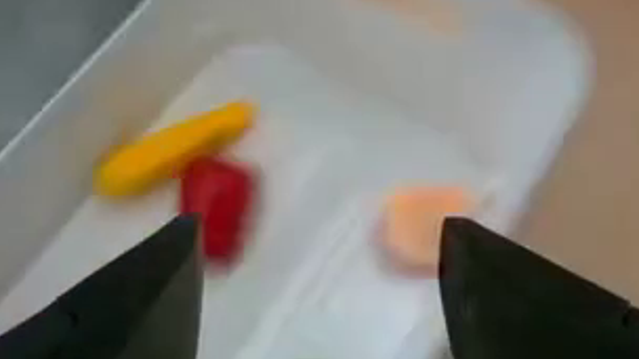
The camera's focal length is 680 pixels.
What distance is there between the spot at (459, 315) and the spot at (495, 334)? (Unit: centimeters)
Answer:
1 centimeter
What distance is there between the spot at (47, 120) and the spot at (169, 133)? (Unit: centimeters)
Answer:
5 centimeters
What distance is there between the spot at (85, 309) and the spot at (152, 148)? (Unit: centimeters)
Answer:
18 centimeters
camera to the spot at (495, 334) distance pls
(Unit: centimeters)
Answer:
9 centimeters
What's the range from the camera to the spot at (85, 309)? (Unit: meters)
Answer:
0.07 meters
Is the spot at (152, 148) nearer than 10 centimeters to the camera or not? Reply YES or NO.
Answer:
NO
